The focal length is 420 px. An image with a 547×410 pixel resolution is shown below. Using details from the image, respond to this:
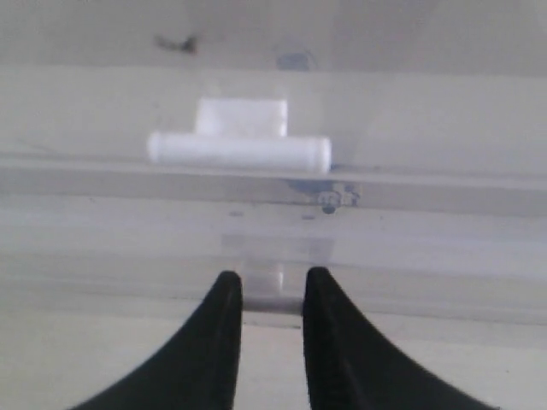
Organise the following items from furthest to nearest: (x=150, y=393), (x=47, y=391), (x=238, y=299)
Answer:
(x=47, y=391) → (x=238, y=299) → (x=150, y=393)

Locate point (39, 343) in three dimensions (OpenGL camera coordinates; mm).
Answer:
(-88, -59, -161)

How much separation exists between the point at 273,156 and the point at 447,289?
0.399ft

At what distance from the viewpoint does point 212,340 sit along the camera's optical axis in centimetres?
8.1

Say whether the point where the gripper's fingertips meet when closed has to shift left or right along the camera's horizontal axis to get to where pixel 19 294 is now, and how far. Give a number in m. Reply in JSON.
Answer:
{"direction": "left", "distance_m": 0.101}

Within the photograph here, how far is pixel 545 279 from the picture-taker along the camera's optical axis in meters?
0.161

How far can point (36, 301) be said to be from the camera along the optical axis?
0.556 feet

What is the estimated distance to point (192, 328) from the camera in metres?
0.086

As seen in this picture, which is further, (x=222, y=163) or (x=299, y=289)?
(x=299, y=289)

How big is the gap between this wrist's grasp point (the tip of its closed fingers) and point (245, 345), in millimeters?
48

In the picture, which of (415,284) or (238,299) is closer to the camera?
(238,299)

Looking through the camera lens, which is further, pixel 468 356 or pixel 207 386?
pixel 468 356

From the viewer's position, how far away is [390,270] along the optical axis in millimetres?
158

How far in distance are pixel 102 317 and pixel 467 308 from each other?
0.140 metres

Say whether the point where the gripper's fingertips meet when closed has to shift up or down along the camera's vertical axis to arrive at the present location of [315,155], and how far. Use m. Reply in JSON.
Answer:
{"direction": "up", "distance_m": 0.037}

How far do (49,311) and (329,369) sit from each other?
0.129 metres

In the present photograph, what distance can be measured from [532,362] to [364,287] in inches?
2.54

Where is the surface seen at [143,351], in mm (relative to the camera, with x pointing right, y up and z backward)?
(-48, -61, -158)

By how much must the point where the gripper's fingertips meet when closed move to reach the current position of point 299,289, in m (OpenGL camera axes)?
(0.010, -0.005, -0.032)

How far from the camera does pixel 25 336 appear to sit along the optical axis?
0.534 feet

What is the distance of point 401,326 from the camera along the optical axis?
0.524ft

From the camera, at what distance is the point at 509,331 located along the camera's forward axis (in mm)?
158

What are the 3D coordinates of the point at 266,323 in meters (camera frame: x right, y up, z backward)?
(-0.002, -0.052, -0.161)

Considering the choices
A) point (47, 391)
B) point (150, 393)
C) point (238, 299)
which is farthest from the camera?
point (47, 391)

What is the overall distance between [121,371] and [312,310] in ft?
0.299

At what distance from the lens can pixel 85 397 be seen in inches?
5.94

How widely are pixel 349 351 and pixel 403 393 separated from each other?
0.59 inches
